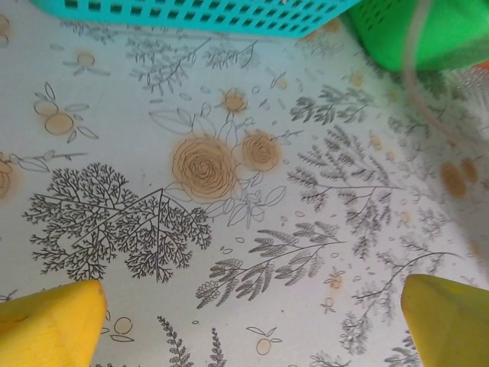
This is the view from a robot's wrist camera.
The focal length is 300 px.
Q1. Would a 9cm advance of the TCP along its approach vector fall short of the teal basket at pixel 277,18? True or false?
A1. True.

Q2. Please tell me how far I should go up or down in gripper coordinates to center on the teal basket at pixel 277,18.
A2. 8.5cm up.

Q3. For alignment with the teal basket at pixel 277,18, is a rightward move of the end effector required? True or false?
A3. True.

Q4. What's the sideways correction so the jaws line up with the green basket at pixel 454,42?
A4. 16.7cm to the right.

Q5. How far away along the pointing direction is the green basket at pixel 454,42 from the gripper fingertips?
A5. 19.9cm.

